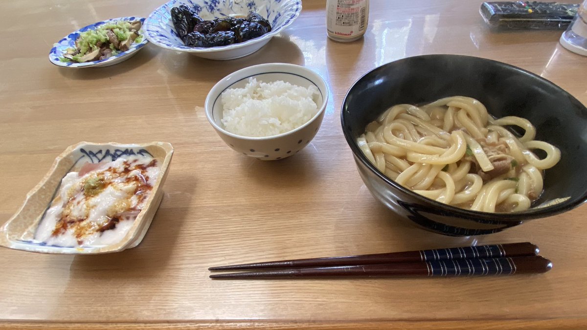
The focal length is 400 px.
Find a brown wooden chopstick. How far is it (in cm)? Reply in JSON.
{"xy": [410, 270], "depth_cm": 27.0}
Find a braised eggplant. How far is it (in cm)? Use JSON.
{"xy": [216, 28], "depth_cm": 51.3}
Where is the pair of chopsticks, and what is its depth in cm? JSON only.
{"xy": [405, 263], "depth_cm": 27.4}
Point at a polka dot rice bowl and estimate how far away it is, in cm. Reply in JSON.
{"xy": [273, 142], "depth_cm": 31.5}
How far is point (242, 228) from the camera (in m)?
0.314
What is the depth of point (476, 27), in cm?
52.6
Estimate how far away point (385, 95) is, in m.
0.329
